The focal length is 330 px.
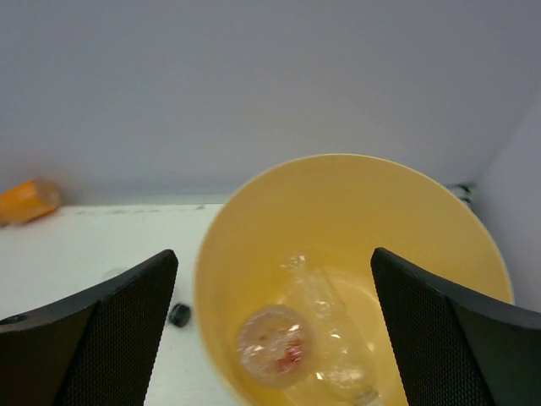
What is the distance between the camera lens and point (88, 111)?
475 mm

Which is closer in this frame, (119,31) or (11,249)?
(119,31)

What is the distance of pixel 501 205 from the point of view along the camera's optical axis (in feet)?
1.70

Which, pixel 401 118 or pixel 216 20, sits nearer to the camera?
pixel 216 20

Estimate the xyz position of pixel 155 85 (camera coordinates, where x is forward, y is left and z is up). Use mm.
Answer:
(437, 162, 162)

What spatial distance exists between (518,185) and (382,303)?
46.4cm

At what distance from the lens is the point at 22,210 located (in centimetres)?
57.5

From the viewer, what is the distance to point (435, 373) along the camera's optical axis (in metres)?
0.09

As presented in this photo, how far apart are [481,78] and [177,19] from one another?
0.38 meters

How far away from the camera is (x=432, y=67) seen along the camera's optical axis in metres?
0.40

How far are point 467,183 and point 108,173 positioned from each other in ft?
2.10

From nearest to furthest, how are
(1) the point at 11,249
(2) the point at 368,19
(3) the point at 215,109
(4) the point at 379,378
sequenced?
(2) the point at 368,19 → (4) the point at 379,378 → (3) the point at 215,109 → (1) the point at 11,249

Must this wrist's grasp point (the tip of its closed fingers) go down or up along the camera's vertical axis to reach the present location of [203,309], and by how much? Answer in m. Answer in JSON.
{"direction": "down", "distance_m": 0.060}

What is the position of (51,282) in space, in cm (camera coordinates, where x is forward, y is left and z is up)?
(54.0, 37.2, -12.1)

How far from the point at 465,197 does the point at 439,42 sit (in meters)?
0.31

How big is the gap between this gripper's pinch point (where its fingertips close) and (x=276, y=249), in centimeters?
23.2

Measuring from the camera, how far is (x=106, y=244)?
0.57m

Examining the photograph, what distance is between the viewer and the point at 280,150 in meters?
0.53

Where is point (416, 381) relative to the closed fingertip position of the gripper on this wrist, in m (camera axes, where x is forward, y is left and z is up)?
(-0.046, -0.045, -0.037)

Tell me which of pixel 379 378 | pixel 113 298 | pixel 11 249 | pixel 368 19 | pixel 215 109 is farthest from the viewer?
pixel 11 249

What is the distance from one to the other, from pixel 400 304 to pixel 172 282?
0.300 ft

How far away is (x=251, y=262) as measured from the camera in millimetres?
356

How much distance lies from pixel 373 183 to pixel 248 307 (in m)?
0.20

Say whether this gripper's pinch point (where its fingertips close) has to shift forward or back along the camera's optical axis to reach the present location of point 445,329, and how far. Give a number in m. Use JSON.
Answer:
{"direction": "back", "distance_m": 0.063}

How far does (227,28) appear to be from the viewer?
0.37 metres

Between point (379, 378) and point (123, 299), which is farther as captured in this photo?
point (379, 378)

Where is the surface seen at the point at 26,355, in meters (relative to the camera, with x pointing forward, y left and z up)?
(0.057, 0.044, -0.026)
